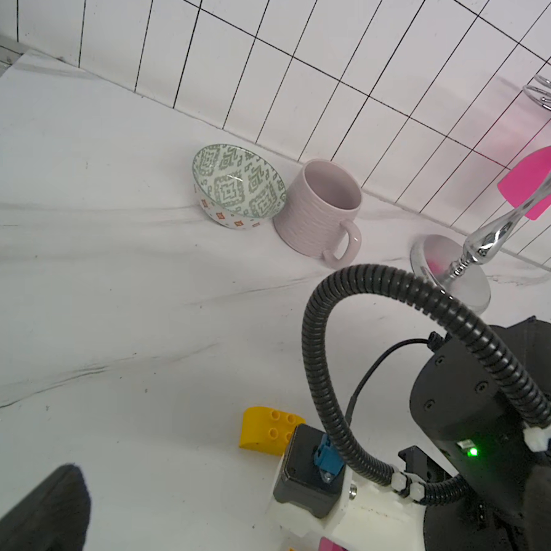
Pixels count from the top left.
The lilac mug — how wide is it in reality? Answer in metres. Reply in plain English.
The lilac mug is roughly 0.096 m across.

Range to the lilac mug? Answer in metres. Reply in plain English.
From the lens, the lilac mug is about 0.507 m away.

what depth is the patterned bowl at
Answer in metres. Reply in plain English.
The distance from the camera to the patterned bowl is 0.529 m.

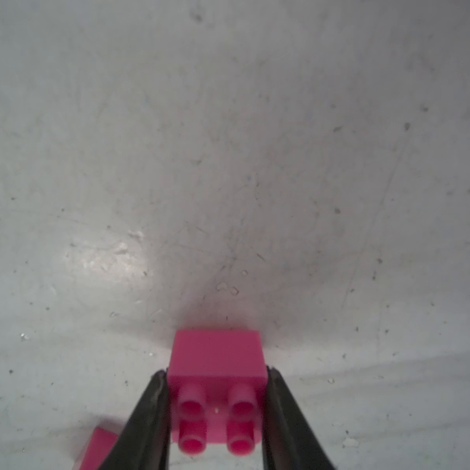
The pink cube @ (x=216, y=369) — how wide is it in reality? Answer in metres. Reply in plain English.
The pink cube @ (x=216, y=369) is roughly 0.030 m across.

Range to the pink cube @ (x=216, y=369)? Answer in metres. Reply in plain English.
From the lens, the pink cube @ (x=216, y=369) is about 0.083 m away.

